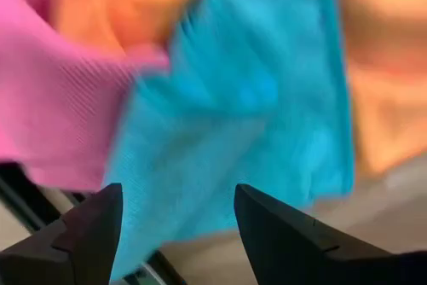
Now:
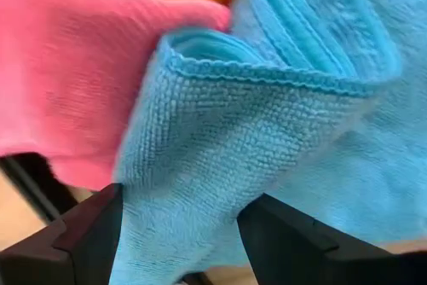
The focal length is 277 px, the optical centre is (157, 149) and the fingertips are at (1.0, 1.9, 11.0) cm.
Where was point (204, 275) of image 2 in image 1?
[159, 252]
